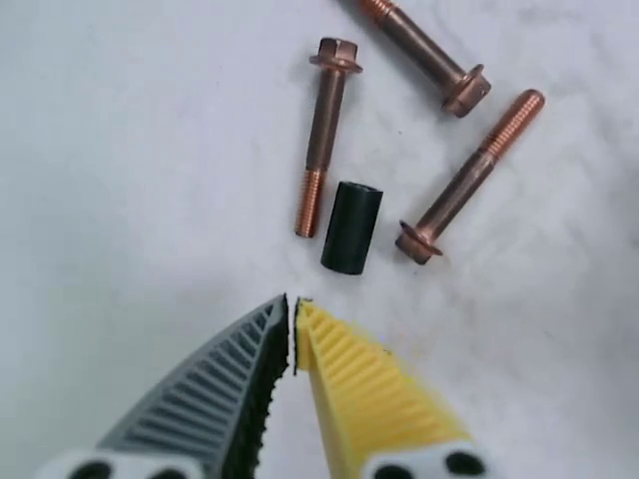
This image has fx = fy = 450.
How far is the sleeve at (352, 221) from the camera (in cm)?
17.1
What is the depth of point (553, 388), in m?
0.185
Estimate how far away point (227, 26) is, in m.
0.178
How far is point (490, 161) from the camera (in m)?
0.165
